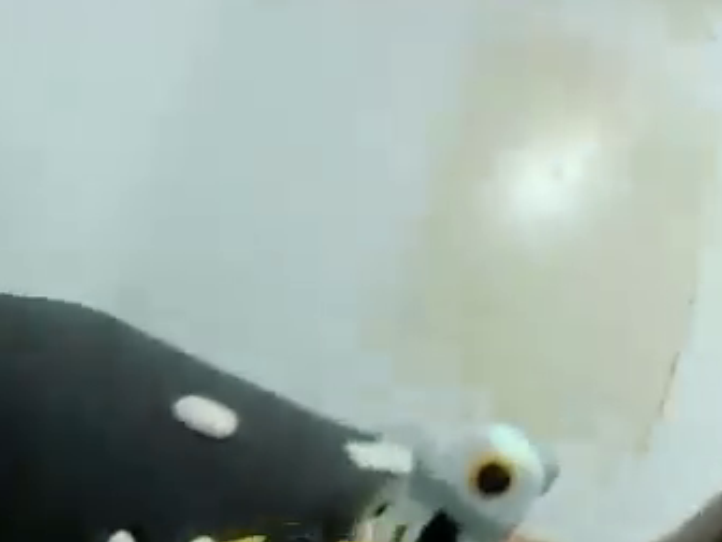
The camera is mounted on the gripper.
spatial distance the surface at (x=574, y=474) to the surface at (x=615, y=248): 41.6 centimetres.
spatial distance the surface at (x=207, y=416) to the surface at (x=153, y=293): 42.0 centimetres.
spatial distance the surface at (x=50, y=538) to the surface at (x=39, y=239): 54.8 centimetres.
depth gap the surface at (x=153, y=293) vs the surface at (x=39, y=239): 18.9 centimetres.
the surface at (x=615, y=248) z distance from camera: 75.3 centimetres.
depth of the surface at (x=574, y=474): 71.0 centimetres.
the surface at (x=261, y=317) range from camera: 73.3 centimetres.
